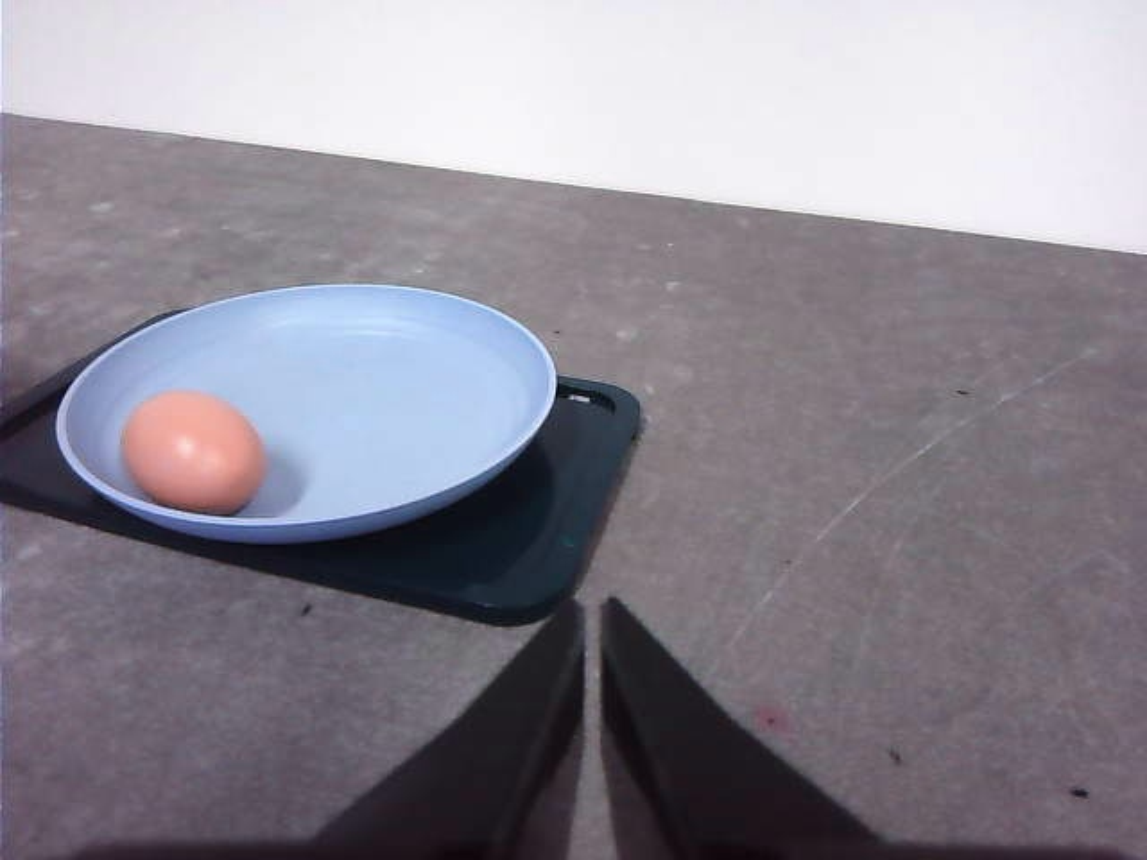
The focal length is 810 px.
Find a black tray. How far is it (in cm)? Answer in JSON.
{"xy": [499, 556], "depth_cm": 30.1}
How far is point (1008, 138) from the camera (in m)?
0.631
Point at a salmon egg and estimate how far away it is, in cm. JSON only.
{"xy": [192, 452], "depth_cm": 28.8}
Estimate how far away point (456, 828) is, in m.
0.066
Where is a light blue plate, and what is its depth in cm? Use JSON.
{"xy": [388, 398], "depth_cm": 38.1}
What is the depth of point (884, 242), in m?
0.641
